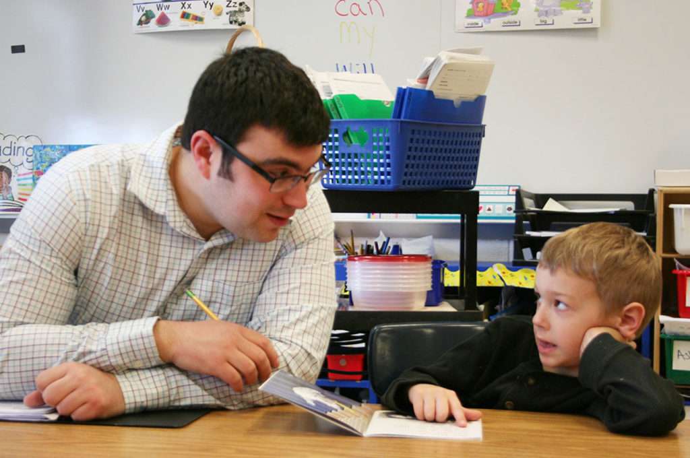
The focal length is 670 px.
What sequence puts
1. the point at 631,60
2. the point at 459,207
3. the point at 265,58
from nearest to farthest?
the point at 265,58 < the point at 459,207 < the point at 631,60

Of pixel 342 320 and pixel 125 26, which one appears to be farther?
pixel 125 26

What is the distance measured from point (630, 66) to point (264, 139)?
2772 millimetres

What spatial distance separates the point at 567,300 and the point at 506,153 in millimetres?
2318

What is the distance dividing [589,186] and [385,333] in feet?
7.66

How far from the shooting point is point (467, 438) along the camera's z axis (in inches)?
33.9

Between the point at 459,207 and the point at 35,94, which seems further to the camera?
the point at 35,94

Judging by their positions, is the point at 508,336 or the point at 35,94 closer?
the point at 508,336

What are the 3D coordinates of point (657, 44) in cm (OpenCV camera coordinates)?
(151, -89, 323)

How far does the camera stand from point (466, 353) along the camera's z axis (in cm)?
122

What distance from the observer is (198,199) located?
114 centimetres

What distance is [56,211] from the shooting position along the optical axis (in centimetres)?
104

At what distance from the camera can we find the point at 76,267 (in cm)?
109

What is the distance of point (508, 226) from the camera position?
11.0ft

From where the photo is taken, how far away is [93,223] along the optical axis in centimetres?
108

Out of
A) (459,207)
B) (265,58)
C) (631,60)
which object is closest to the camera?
(265,58)

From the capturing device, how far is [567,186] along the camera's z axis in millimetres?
3291

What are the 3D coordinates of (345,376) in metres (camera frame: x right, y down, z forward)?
(0.00, 0.54, 2.44)

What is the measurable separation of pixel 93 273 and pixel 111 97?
2850mm

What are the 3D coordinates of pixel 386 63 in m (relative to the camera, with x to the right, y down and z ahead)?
(0.21, -0.85, 3.43)

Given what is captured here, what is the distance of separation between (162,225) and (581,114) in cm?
268

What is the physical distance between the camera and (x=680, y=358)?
2.82 m

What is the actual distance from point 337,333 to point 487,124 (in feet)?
4.96
